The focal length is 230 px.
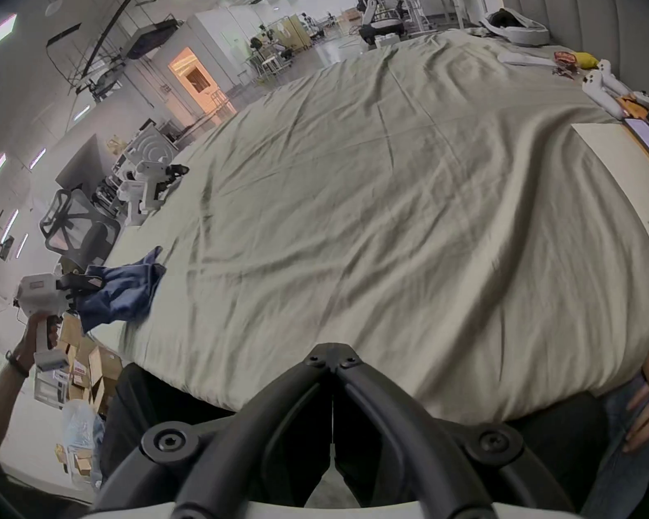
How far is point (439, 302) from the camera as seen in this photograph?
174mm

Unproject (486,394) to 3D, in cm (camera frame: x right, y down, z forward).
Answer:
(11.3, 9.7, 12.2)

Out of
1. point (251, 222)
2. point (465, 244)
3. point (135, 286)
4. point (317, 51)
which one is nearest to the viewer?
point (465, 244)

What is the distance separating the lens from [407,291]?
0.190m

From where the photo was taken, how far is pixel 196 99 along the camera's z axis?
5506 mm

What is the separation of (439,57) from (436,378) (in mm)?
710

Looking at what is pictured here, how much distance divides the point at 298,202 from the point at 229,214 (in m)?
0.153

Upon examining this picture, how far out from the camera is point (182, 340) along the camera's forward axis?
11.06 inches

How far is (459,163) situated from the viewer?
230 millimetres

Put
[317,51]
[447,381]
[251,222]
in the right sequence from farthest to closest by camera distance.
[317,51] → [251,222] → [447,381]

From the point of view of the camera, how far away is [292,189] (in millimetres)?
342

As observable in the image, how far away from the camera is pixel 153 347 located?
308mm

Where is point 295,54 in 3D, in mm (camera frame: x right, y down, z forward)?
(-891, -5849, 4966)

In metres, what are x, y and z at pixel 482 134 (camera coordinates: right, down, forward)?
(0.209, -0.165, 0.234)

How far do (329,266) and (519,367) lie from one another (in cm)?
19.5

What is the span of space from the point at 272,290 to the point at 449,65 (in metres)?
0.607

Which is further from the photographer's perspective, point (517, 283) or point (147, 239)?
point (147, 239)

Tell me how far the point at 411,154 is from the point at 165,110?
829.8 centimetres

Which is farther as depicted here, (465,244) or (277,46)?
(277,46)

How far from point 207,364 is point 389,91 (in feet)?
1.859

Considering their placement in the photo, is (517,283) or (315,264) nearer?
(517,283)

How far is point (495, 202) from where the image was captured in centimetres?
18.8

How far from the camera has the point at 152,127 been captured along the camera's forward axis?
200.3cm
